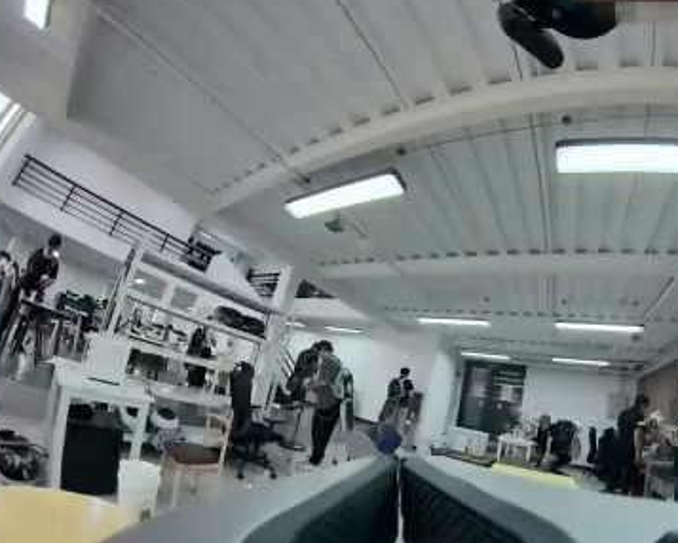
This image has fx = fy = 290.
point (500, 304) depth (from camera) - 4.10 m
point (551, 314) depth (from camera) - 3.79 m
point (534, 395) depth (from camera) - 4.21 m
